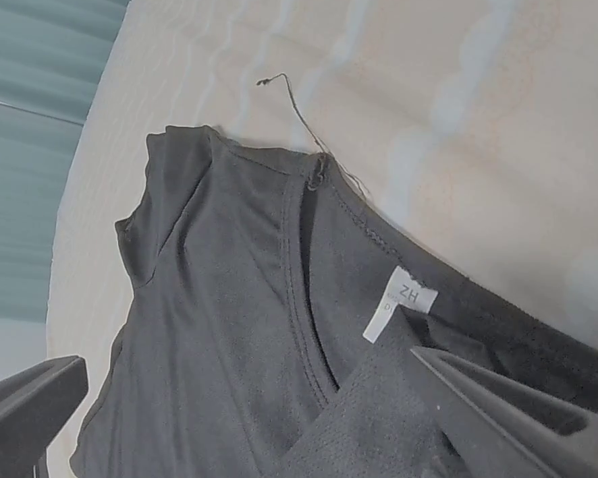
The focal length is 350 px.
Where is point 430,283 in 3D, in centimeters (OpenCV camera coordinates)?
(4.7, 1.6, 12.4)

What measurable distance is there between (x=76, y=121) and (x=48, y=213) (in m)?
0.608

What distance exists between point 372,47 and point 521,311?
0.133m

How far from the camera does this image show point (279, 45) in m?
0.213

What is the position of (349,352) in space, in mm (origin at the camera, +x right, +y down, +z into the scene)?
(21, 46, 142)

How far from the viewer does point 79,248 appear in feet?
2.292

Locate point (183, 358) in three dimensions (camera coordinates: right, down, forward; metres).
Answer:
(-0.079, 0.087, 0.238)

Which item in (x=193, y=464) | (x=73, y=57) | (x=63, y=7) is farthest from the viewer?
(x=73, y=57)

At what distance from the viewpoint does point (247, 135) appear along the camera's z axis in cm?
22.7

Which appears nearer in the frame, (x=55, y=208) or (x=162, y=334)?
(x=162, y=334)

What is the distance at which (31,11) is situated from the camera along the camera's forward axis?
962 millimetres

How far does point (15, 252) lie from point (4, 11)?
1413 millimetres

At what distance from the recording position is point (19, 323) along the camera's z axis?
207.1 centimetres

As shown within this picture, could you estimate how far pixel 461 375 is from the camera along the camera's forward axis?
3.23 inches

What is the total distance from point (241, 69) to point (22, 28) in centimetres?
149.6

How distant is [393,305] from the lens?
0.132m

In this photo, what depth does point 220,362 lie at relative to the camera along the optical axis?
0.202 m

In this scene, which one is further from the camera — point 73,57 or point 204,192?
point 73,57

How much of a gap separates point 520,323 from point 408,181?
0.216 feet

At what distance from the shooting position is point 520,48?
0.352ft

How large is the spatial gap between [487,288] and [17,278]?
256.4cm

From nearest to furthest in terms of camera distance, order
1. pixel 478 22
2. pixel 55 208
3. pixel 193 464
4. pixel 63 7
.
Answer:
1. pixel 478 22
2. pixel 193 464
3. pixel 63 7
4. pixel 55 208

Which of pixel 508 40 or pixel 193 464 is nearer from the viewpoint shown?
pixel 508 40
